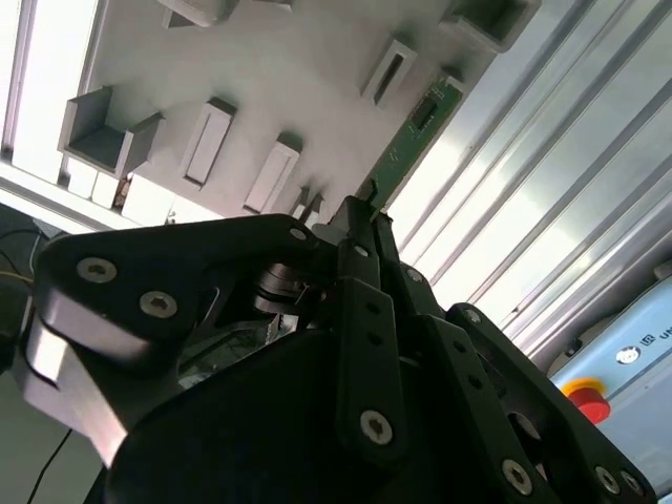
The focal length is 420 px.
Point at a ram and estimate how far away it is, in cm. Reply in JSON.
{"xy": [416, 140], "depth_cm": 15.7}
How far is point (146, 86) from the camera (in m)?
0.255
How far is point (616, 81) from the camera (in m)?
0.252
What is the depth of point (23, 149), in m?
0.286
